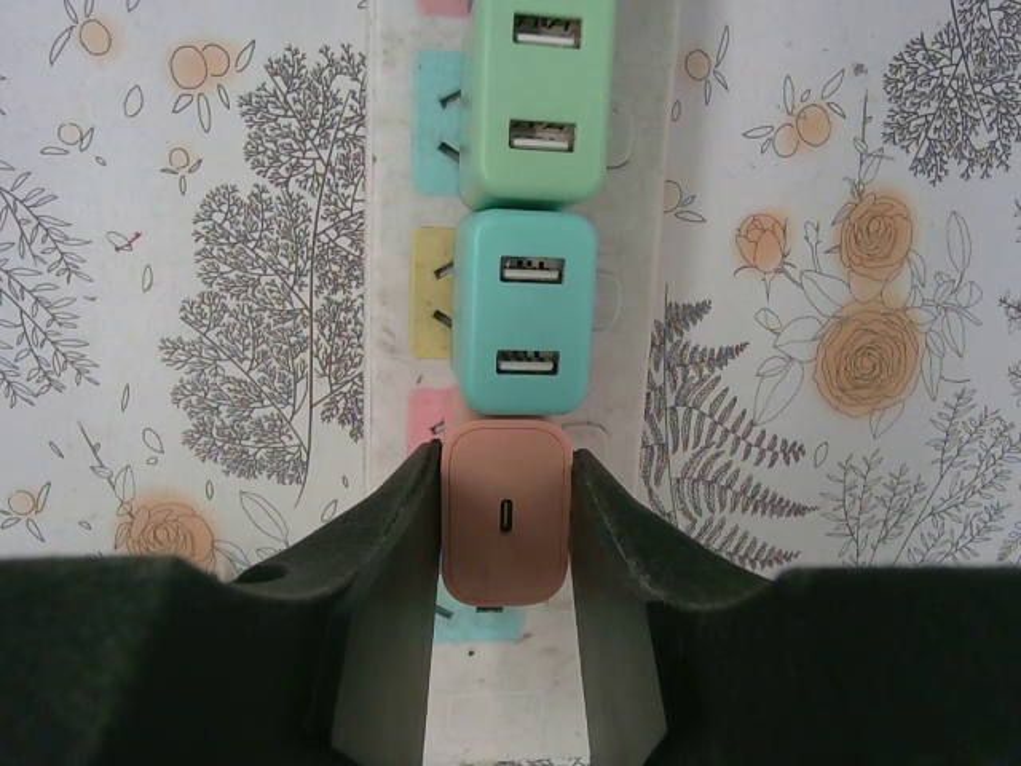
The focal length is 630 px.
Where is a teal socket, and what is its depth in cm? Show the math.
Position in the image: (522, 262)
Endpoints: (522, 414), (527, 212)
Apparent size = sqrt((527 - 522)**2 + (414 - 212)**2) = 202 px
Physical size ~ 3.9 cm
Distance from the camera = focal length * physical size / apparent size = 630 * 3.9 / 202 = 12.2 cm
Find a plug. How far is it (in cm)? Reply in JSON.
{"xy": [504, 469], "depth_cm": 12.9}
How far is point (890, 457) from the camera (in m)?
0.223
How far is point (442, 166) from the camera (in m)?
0.157
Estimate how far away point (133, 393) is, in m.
0.188
